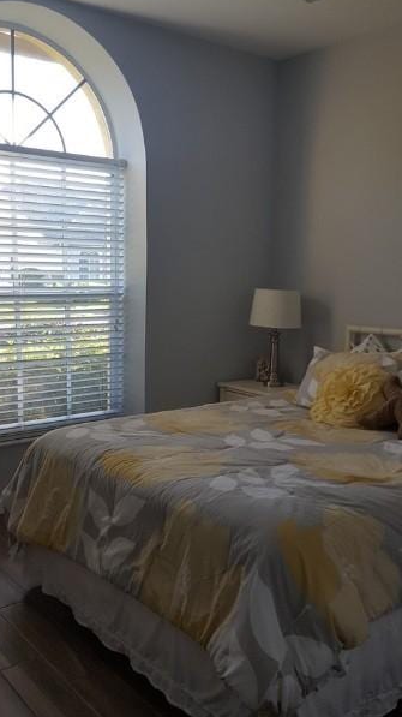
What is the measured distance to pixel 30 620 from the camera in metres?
2.60

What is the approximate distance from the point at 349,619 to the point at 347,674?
0.84ft

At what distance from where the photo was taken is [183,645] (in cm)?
206

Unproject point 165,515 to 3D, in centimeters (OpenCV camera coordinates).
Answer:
(-12, 51, 212)

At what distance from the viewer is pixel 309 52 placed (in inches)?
165

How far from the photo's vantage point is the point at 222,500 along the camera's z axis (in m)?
2.03

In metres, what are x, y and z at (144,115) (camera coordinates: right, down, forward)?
(-0.34, -1.46, 3.84)

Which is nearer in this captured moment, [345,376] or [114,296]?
[345,376]

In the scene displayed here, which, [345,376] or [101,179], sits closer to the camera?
[345,376]

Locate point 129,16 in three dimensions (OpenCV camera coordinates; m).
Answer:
(-0.41, -1.96, 3.63)

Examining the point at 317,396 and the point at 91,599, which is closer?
the point at 91,599

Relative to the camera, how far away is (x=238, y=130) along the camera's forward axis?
4324 mm

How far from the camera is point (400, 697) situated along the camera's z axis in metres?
2.12

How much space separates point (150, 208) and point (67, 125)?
715 millimetres

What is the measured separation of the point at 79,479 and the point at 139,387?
1.61 m

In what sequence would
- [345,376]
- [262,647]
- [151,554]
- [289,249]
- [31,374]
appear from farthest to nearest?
[289,249]
[31,374]
[345,376]
[151,554]
[262,647]

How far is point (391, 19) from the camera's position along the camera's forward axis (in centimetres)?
359

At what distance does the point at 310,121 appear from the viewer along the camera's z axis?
427cm

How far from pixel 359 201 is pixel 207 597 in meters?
2.84

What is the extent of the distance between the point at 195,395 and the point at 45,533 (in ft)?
6.21

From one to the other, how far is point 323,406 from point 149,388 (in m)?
1.28

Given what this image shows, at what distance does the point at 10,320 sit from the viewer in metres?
3.67

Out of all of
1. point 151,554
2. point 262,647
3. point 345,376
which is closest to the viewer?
point 262,647
